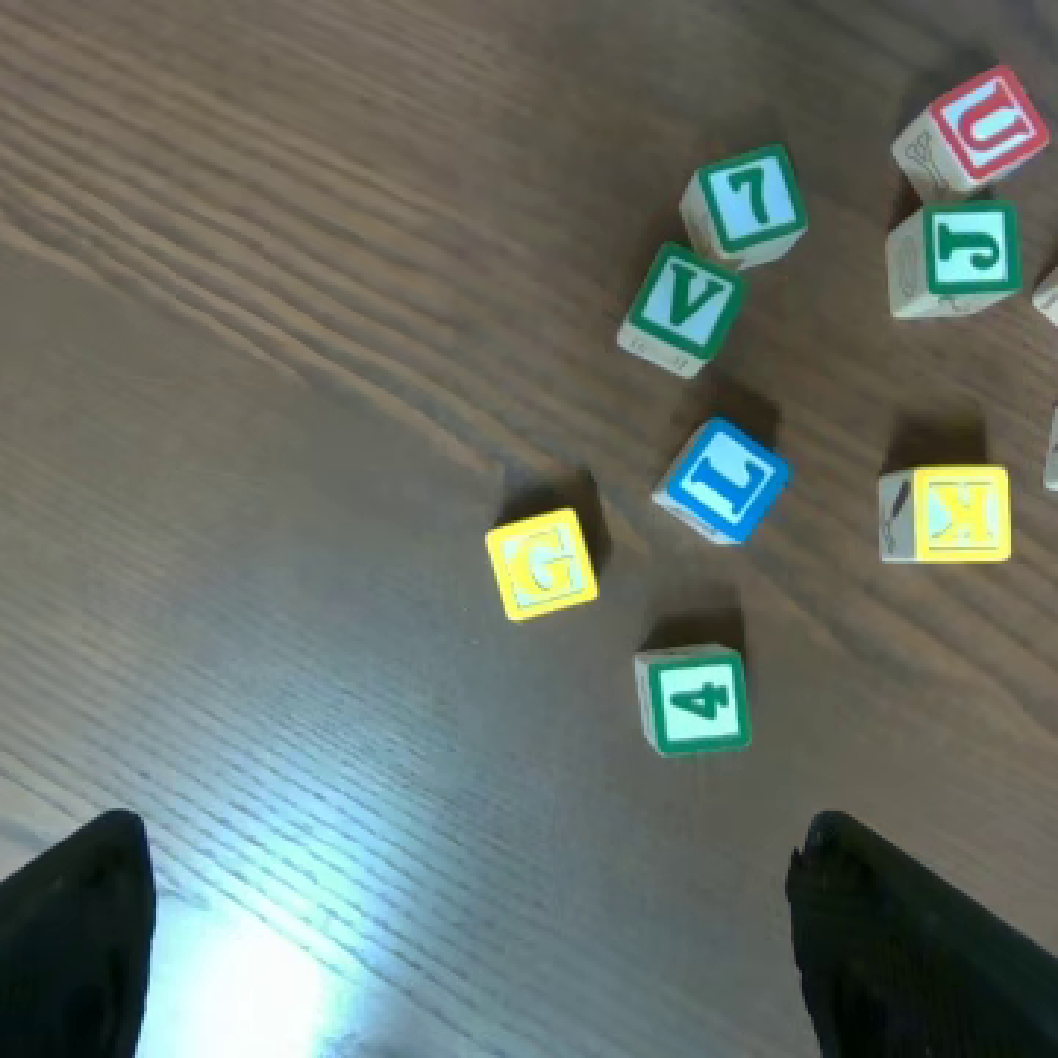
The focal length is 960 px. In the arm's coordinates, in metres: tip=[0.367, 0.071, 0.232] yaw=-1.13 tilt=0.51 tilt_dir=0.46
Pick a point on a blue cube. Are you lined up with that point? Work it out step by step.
Blue cube: at (730, 474)
Where the gripper would land: (471, 664)
Error right in the picture ≈ 0.082 m
Error up in the picture ≈ 0.064 m
Picture right, in the arm's axes = (cos(yaw), sin(yaw)) = (cos(-1.13), sin(-1.13)) = (0.427, -0.904)
Picture up, in the arm's axes = (-sin(yaw), cos(yaw)) = (0.904, 0.427)
Move = error right · picture right + error up · picture up = 0.082 · (0.427, -0.904) + 0.064 · (0.904, 0.427) = (0.093, -0.047) m
Goal = tip + move = (0.367, 0.071) + (0.093, -0.047) = (0.460, 0.024) m
Distance to move = √(0.093² + (-0.047)²) = 0.104 m
Lined up (within 0.02 m)? 0.104 ≥ 0.02, so no
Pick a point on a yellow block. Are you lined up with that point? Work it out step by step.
Yellow block: at (539, 553)
Where the gripper would land: (471, 664)
Error right in the picture ≈ 0.021 m
Error up in the picture ≈ 0.039 m
Picture right, in the arm's axes = (cos(yaw), sin(yaw)) = (cos(-1.13), sin(-1.13)) = (0.427, -0.904)
Picture up, in the arm's axes = (-sin(yaw), cos(yaw)) = (0.904, 0.427)
Move = error right · picture right + error up · picture up = 0.021 · (0.427, -0.904) + 0.039 · (0.904, 0.427) = (0.044, -0.002) m
Goal = tip + move = (0.367, 0.071) + (0.044, -0.002) = (0.411, 0.069) m
Distance to move = √(0.044² + (-0.002)²) = 0.044 m
Lined up (within 0.02 m)? 0.044 ≥ 0.02, so no
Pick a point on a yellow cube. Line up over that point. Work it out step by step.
Yellow cube: at (944, 504)
Where the gripper would land: (471, 664)
Error right in the picture ≈ 0.151 m
Error up in the picture ≈ 0.055 m
Picture right, in the arm's axes = (cos(yaw), sin(yaw)) = (cos(-1.13), sin(-1.13)) = (0.427, -0.904)
Picture up, in the arm's axes = (-sin(yaw), cos(yaw)) = (0.904, 0.427)
Move = error right · picture right + error up · picture up = 0.151 · (0.427, -0.904) + 0.055 · (0.904, 0.427) = (0.114, -0.113) m
Goal = tip + move = (0.367, 0.071) + (0.114, -0.113) = (0.481, -0.042) m
Distance to move = √(0.114² + (-0.113)²) = 0.161 m
Lined up before moving (within 0.02 m)? 0.161 ≥ 0.02, so no
